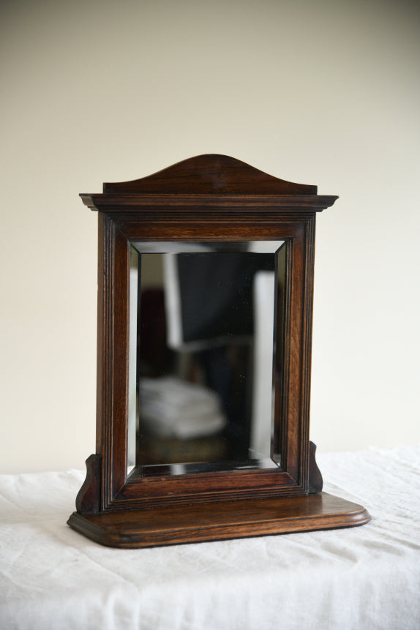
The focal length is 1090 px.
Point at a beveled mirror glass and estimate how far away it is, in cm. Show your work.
Position in the image: (205, 355)
Opposite edges: (196, 471), (211, 243)
Size in pixels = √((211 − 196)² + (471 − 243)²) = 228 px
Actual size ≈ 29.0 cm
Distance = focal length × actual size / size in pixels = 1090 × 29.0 / 228 = 138.6 cm
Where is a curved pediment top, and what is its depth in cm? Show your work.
Position in the image: (210, 180)
Opposite edges: (103, 186), (315, 186)
Size in pixels = 315 − 103 = 212 px
Actual size ≈ 26.7 cm
Distance = focal length × actual size / size in pixels = 1090 × 26.7 / 212 = 137.3 cm
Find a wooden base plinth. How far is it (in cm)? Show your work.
Position in the image: (219, 521)
Opposite edges: (69, 525), (366, 512)
Size in pixels = √((366 − 69)² + (525 − 512)²) = 297 px
Actual size ≈ 35.7 cm
Distance = focal length × actual size / size in pixels = 1090 × 35.7 / 297 = 131.0 cm
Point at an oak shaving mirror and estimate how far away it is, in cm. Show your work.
Position in the image: (205, 360)
Opposite edges: (203, 538), (208, 155)
Size in pixels = √((208 − 203)² + (538 − 155)²) = 383 px
Actual size ≈ 48.3 cm
Distance = focal length × actual size / size in pixels = 1090 × 48.3 / 383 = 137.5 cm
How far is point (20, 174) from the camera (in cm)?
168.4
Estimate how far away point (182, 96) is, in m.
1.79
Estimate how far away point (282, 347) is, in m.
1.43
